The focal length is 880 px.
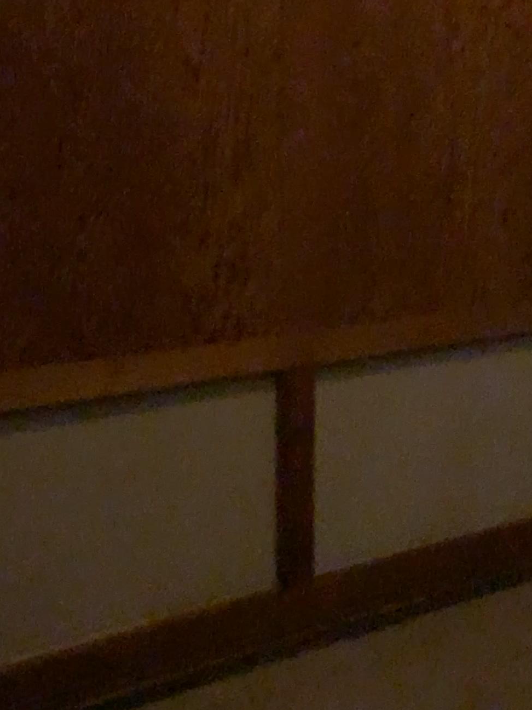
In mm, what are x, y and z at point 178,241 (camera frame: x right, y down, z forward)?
(-219, -285, 2190)

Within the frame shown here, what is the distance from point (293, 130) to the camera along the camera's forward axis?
228 centimetres

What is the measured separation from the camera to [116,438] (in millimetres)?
2250

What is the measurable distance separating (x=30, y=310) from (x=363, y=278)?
3.12ft

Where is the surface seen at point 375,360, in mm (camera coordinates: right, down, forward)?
(323, 16, 2593)

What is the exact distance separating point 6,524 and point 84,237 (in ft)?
2.42

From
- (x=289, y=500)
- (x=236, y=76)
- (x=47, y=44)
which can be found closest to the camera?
(x=47, y=44)

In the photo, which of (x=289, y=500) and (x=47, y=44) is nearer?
(x=47, y=44)

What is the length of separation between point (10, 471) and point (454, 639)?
1.42m

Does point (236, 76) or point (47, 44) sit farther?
point (236, 76)

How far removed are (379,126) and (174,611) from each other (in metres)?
1.45

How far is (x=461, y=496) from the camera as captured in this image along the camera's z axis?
2.91m

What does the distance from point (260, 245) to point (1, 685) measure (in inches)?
51.5

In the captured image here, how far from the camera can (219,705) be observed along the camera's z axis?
2331 mm

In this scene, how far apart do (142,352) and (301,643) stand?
1.05m

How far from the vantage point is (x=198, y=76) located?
2119 mm

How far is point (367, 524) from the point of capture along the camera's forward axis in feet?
8.92

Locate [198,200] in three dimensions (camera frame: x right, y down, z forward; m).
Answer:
(-0.17, -0.39, 2.19)

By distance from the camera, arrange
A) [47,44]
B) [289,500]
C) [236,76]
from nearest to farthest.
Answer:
1. [47,44]
2. [236,76]
3. [289,500]

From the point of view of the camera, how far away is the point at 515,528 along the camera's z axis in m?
3.03

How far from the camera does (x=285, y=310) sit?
94.1 inches

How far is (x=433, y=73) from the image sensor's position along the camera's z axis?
96.7 inches
